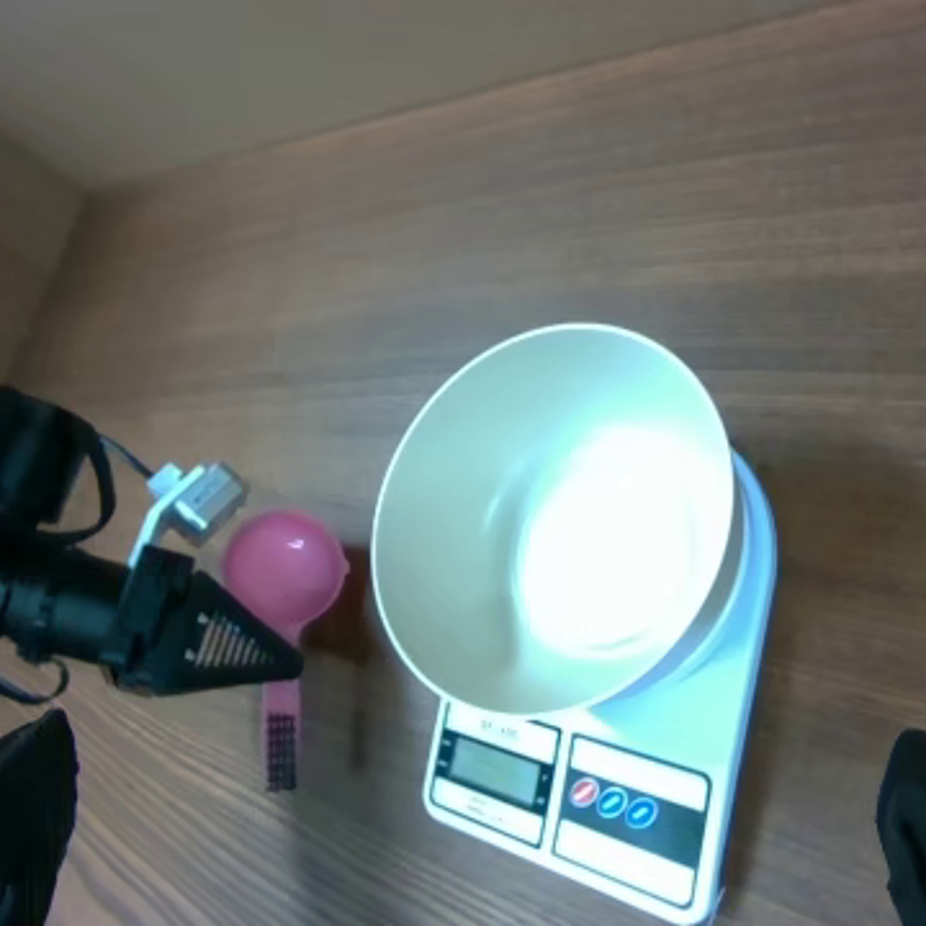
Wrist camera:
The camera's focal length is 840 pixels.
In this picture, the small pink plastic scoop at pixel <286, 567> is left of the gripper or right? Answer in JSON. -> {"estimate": "left"}
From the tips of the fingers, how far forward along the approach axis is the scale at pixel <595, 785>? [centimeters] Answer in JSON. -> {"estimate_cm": 20.8}
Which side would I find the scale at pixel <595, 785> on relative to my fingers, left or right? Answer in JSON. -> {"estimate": "right"}
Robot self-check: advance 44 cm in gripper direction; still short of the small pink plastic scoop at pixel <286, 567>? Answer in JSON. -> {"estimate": false}
